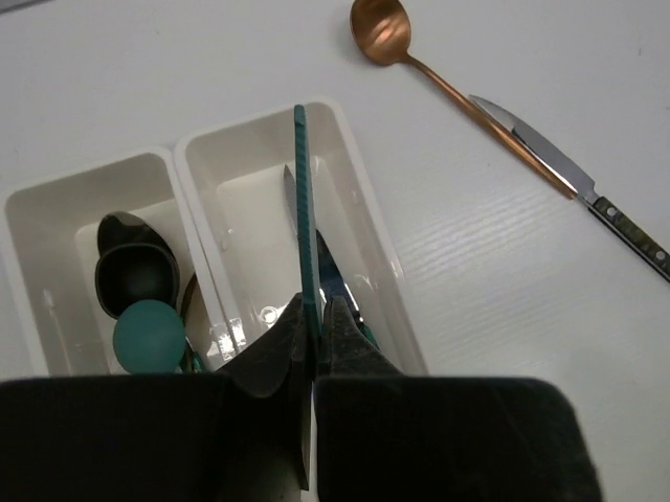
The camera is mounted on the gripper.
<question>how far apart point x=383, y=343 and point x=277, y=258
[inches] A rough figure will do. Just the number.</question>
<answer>4</answer>
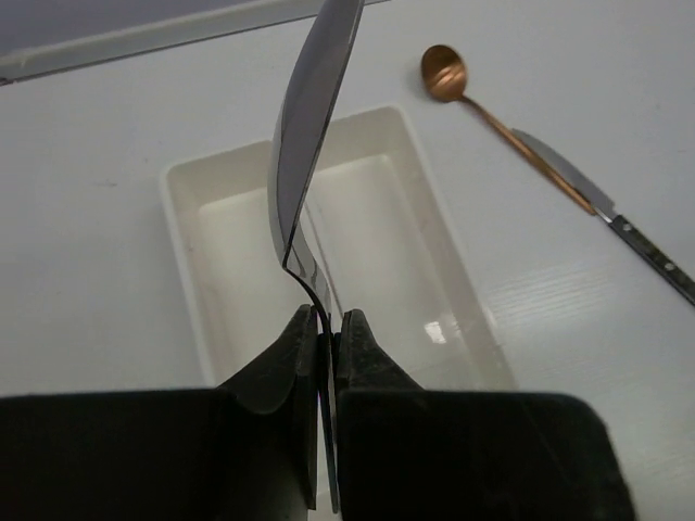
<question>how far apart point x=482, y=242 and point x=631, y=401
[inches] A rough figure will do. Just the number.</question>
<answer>7</answer>
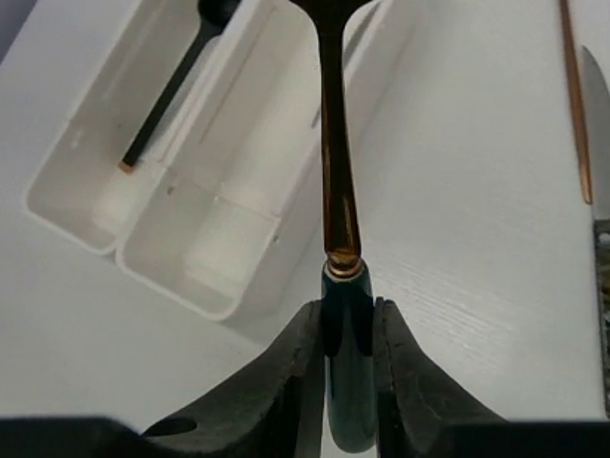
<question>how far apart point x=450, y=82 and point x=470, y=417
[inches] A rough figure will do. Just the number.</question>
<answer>14</answer>
